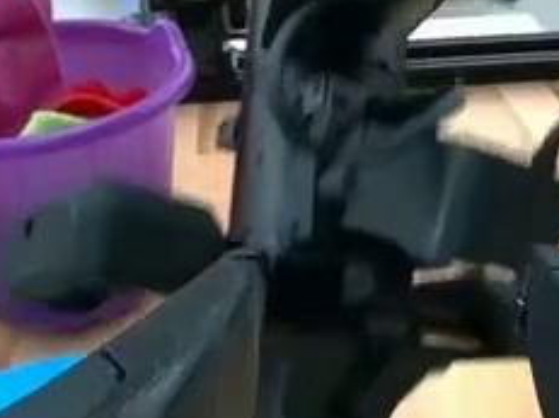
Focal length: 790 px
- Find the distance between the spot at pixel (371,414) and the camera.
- 22.8 cm
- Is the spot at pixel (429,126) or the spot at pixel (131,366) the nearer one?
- the spot at pixel (131,366)
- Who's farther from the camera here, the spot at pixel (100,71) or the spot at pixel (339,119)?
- the spot at pixel (100,71)
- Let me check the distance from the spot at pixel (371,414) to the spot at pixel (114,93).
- 27.4 cm
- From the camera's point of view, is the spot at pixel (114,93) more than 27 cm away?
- yes
